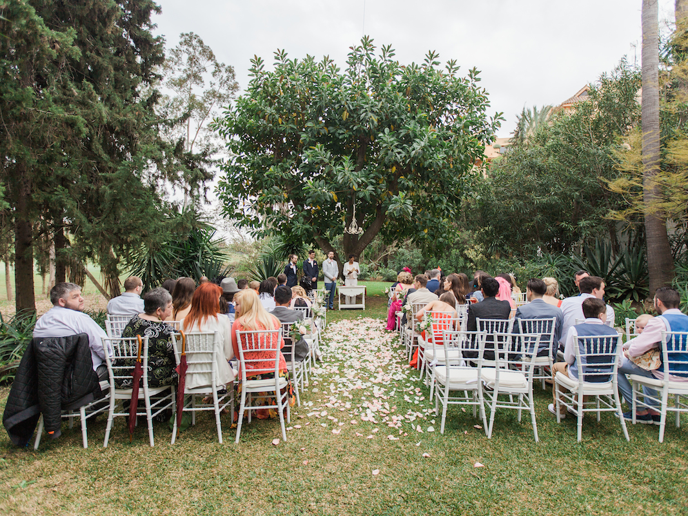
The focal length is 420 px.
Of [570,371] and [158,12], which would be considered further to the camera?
[158,12]

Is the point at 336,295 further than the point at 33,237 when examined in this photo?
Yes

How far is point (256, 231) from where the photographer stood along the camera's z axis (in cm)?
1235

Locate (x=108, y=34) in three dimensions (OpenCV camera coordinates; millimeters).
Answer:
(-5025, -4778, 9140)

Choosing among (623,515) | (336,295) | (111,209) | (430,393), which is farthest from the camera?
(336,295)

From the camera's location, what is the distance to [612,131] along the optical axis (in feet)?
34.9

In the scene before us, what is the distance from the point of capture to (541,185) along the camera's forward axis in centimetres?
1176

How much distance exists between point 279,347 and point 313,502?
1.43 m

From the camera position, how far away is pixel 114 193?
8058 mm

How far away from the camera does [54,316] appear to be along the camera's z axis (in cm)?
403

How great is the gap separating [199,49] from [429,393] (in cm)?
1744

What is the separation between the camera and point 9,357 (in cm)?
624

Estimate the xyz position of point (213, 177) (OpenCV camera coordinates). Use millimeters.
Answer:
(-3540, -2194, 11505)

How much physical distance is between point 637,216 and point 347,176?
6.99m

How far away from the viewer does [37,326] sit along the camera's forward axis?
399 cm

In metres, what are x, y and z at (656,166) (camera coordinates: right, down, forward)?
(6.32, -1.86, 8.34)

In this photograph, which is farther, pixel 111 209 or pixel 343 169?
pixel 343 169

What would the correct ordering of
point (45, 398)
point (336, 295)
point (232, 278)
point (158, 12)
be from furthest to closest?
point (336, 295), point (158, 12), point (232, 278), point (45, 398)

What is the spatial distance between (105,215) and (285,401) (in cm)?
570

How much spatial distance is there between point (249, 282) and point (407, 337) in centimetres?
308

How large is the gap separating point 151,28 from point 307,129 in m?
4.38

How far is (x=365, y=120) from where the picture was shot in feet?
35.4

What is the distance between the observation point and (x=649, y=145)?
8.39 metres
